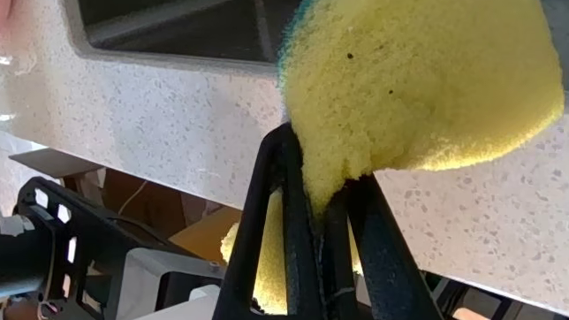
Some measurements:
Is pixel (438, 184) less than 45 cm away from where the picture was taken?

Yes

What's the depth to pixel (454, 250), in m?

0.29 m, roughly.

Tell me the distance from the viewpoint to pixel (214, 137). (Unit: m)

Close to 0.39 m.

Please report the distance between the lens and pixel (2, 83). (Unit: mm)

Looks like 578 mm.

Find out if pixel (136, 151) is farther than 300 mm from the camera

Yes

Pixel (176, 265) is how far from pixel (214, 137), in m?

0.19 m

